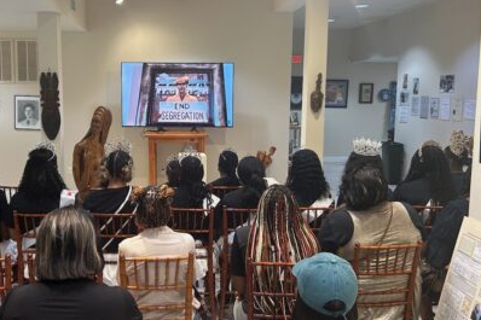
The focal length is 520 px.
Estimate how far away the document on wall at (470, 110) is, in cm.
644.5
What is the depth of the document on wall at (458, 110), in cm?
672.3
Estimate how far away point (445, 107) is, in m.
7.066
